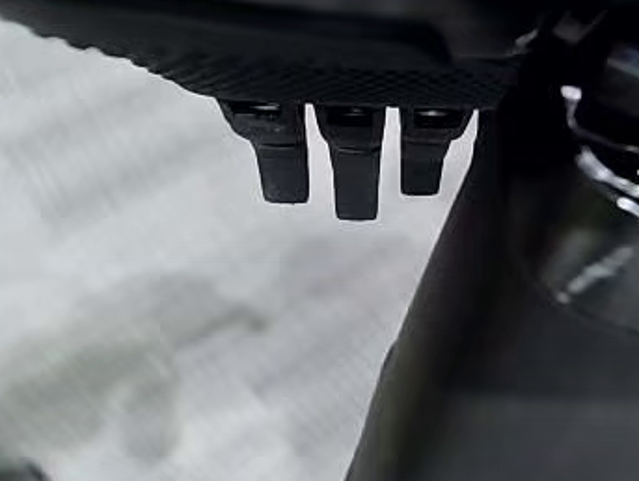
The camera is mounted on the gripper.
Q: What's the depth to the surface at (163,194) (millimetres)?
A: 570 millimetres
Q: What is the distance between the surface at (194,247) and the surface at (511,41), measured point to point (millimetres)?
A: 521 millimetres
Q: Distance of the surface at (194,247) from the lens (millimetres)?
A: 566 millimetres
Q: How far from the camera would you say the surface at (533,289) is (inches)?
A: 3.1 inches
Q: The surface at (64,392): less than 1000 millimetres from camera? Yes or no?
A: yes
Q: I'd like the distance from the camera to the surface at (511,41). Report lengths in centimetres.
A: 6.3 centimetres
